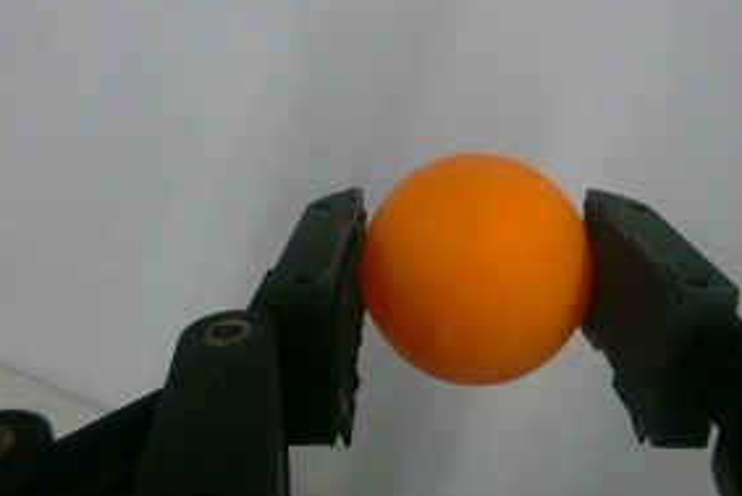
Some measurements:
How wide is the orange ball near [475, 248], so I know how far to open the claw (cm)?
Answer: Approximately 3.4cm
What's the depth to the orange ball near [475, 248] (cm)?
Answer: Approximately 7.6cm
